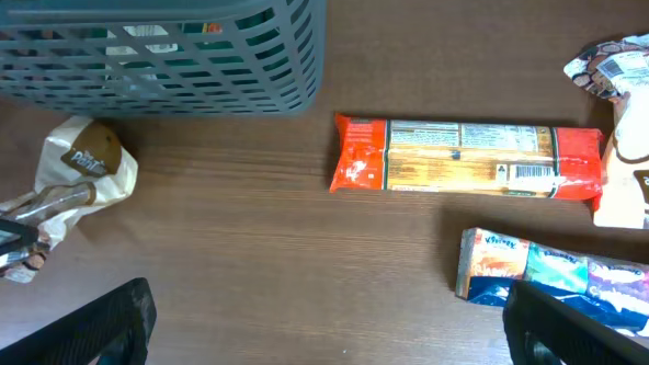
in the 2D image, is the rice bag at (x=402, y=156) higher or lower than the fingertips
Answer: In the 2D image, the rice bag at (x=402, y=156) appears higher than the fingertips.
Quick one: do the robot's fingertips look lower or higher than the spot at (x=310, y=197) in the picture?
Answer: The robot's fingertips are lower in the picture.
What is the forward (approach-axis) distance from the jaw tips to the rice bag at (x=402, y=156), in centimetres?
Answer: Approximately 29.7 cm.
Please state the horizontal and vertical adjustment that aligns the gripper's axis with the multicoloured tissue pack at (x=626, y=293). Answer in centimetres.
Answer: The in-plane displacement from the gripper axis to the multicoloured tissue pack at (x=626, y=293) amounts to 26.8 cm to the right and 16.6 cm down.
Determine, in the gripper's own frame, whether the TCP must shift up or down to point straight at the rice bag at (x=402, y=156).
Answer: For pointing at the rice bag at (x=402, y=156), the required vertical shift in the gripper frame is down.
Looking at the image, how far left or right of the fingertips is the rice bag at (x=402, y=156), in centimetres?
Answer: 7.9 cm to the right or so.
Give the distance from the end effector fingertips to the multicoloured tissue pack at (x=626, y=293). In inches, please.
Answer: Around 14.2 in to the multicoloured tissue pack at (x=626, y=293).
